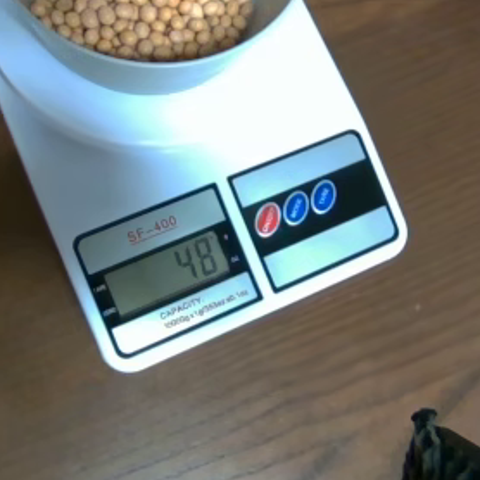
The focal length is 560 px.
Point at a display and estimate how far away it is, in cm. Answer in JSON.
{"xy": [182, 266], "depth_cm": 24.2}
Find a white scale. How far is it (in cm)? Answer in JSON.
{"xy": [216, 197], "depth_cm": 24.7}
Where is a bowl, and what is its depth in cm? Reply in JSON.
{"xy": [147, 83], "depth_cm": 20.4}
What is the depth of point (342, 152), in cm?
25.8
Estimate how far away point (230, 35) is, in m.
0.233
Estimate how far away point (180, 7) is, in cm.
22.7
